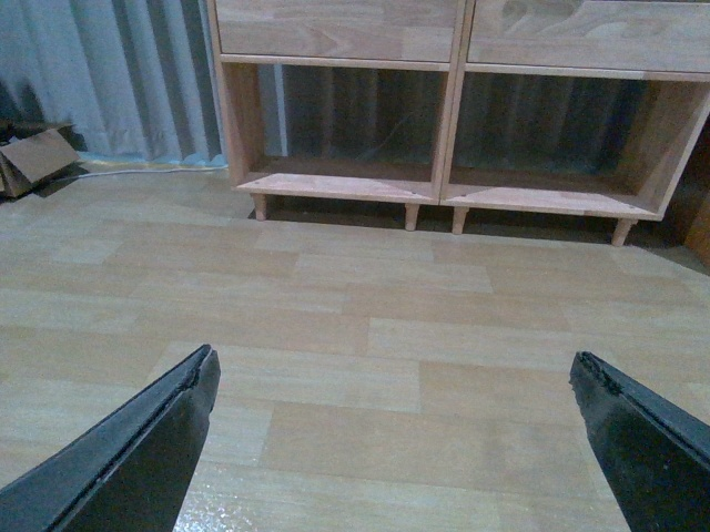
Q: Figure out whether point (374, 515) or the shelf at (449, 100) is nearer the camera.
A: The closer one is point (374, 515).
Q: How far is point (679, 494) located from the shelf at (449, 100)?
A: My estimate is 1.163m.
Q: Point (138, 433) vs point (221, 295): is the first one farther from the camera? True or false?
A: False
